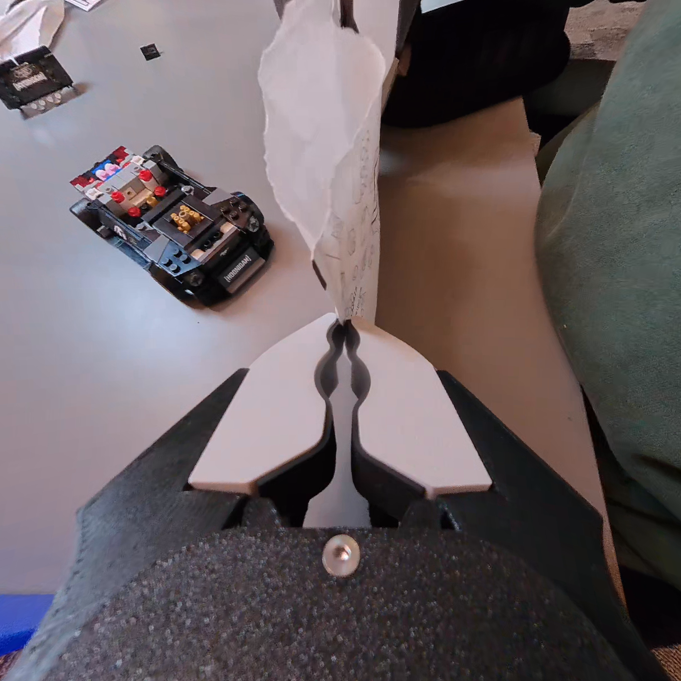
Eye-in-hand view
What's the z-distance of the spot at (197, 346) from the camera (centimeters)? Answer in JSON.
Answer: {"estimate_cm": 19.5}
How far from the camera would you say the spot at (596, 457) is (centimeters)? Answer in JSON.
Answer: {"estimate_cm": 15.5}
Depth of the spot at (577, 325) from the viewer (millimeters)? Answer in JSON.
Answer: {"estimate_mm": 152}
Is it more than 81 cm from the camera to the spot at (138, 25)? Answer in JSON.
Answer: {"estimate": false}
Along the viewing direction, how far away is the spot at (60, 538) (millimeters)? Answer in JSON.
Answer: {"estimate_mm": 158}
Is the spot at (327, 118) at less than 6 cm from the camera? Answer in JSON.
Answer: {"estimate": false}
